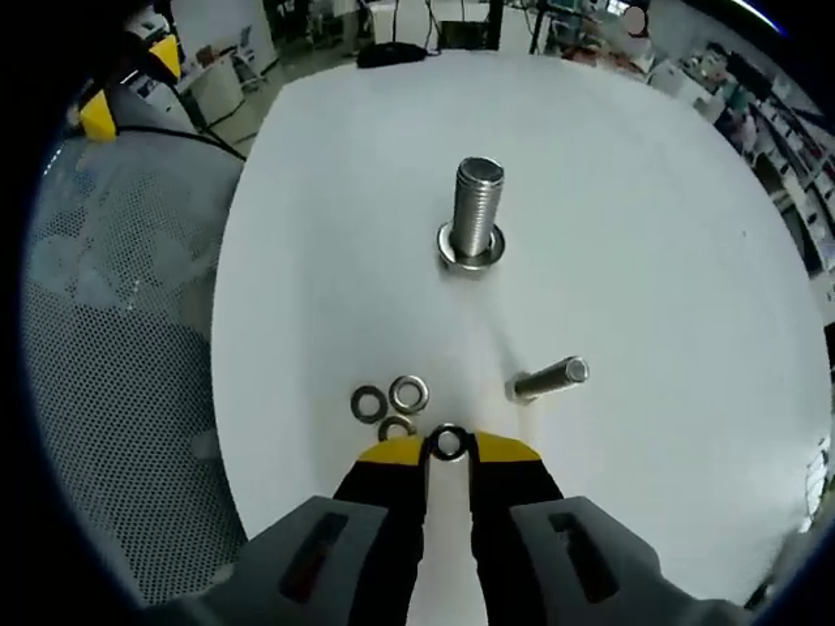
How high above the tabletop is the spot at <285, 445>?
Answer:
0.0 in
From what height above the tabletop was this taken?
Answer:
5.4 in
